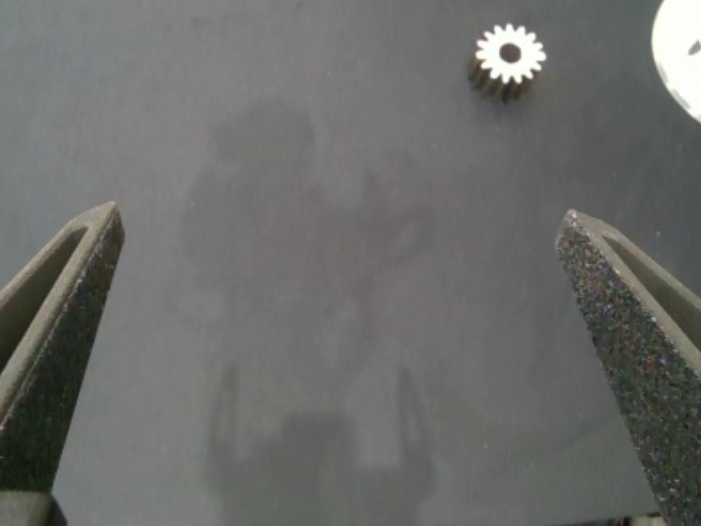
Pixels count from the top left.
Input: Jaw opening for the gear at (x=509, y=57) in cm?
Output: 3.9 centimeters
